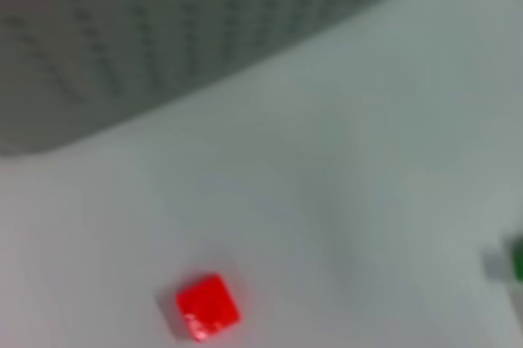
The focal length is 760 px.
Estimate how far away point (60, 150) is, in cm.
23.7
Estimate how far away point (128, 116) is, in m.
0.223
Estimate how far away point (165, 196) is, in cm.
24.0
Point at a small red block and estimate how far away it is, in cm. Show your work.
Position in the image: (205, 304)
Endpoints: (195, 284), (219, 332)
Apparent size = sqrt((219 - 195)^2 + (332 - 284)^2) = 54 px
Actual size: about 1.6 cm
Depth = focal length * actual size / apparent size = 760 * 1.6 / 54 = 22.5 cm
